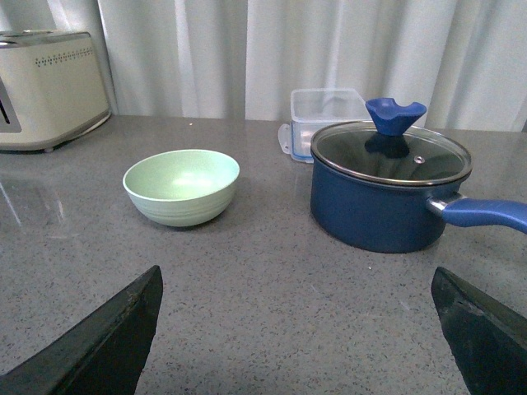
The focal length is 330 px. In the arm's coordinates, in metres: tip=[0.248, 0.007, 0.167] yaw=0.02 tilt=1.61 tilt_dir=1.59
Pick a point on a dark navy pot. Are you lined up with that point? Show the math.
Dark navy pot: at (387, 198)
Spot straight below the gripper: below the picture
Offset right in the picture ≈ 0.105 m
Offset up in the picture ≈ 0.196 m
Picture right, in the arm's axes = (cos(yaw), sin(yaw)) = (cos(0.02), sin(0.02)) = (1.000, 0.020)
Picture up, in the arm's axes = (-sin(yaw), cos(yaw)) = (-0.020, 1.000)
Move = offset right · picture right + offset up · picture up = 0.105 · (1.000, 0.020) + 0.196 · (-0.020, 1.000) = (0.101, 0.198) m
New position = tip + move = (0.248, 0.007) + (0.101, 0.198) = (0.349, 0.205) m
Distance to move = √(0.101² + 0.198²) = 0.222 m
Lined up (within 0.02 m)? 0.222 ≥ 0.02, so no
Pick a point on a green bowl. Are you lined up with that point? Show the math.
Green bowl: at (182, 185)
Spot straight below the gripper: below the picture
Offset right in the picture ≈ -0.124 m
Offset up in the picture ≈ 0.323 m
Picture right, in the arm's axes = (cos(yaw), sin(yaw)) = (cos(0.02), sin(0.02)) = (1.000, 0.020)
Picture up, in the arm's axes = (-sin(yaw), cos(yaw)) = (-0.020, 1.000)
Move = offset right · picture right + offset up · picture up = -0.124 · (1.000, 0.020) + 0.323 · (-0.020, 1.000) = (-0.130, 0.321) m
New position = tip + move = (0.248, 0.007) + (-0.130, 0.321) = (0.118, 0.328) m
Distance to move = √((-0.130)² + 0.321²) = 0.346 m
Lined up (within 0.02 m)? 0.346 ≥ 0.02, so no
